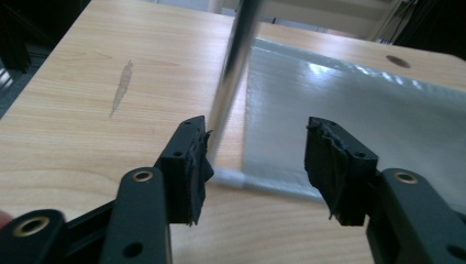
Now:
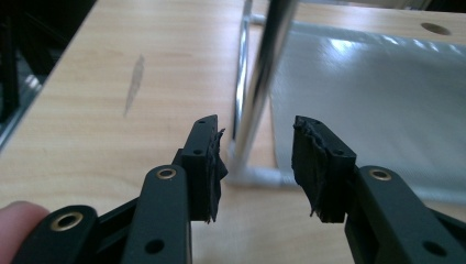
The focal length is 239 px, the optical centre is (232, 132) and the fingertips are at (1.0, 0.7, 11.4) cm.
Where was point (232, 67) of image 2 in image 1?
[216, 80]
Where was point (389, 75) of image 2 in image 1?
[358, 101]
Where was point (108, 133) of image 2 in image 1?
[93, 133]
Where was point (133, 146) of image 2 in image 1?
[117, 147]
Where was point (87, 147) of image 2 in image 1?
[71, 145]
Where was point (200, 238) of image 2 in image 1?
[180, 240]
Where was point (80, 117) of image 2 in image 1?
[66, 115]
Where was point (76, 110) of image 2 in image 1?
[61, 108]
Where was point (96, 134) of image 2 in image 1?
[81, 133]
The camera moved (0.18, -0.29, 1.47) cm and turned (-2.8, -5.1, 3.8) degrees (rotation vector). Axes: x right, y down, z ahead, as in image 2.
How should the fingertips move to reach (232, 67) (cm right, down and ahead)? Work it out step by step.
In image 1: (216, 80)
Lens distortion: small
With the camera's turn undone = (216, 80) rotated by (2.8, 5.1, -3.8) degrees = (233, 68)
Shift in x = 233 - 232 = 1 px, too small to triangulate
Estimated depth ≈ 25.4 cm
Right of the camera = (x - centre x) * depth / focal length = (232 - 232) * 25.4 / 239 = 0.0 cm
Down from the camera = (y - centre y) * depth / focal length = (67 - 132) * 25.4 / 239 = -6.9 cm
Offset = (right, down, depth) - fingertips = (0.0, -6.9, 25.4) - (1.0, 0.7, 11.4) = (-1.0, -7.6, 14.0) cm
Between the fingers? no
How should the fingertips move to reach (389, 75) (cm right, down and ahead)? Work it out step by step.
In image 1: (358, 101)
Lens distortion: small
With the camera's turn undone = (358, 101) rotated by (2.8, 5.1, -3.8) degrees = (385, 77)
Shift in x = 385 - 389 = -4 px, too small to triangulate
Estimated depth ≈ 28.1 cm
Right of the camera = (x - centre x) * depth / focal length = (389 - 232) * 28.1 / 239 = 18.5 cm
Down from the camera = (y - centre y) * depth / focal length = (75 - 132) * 28.1 / 239 = -6.7 cm
Offset = (right, down, depth) - fingertips = (18.5, -6.7, 28.1) - (1.0, 0.7, 11.4) = (17.5, -7.4, 16.7) cm
Between the fingers? no
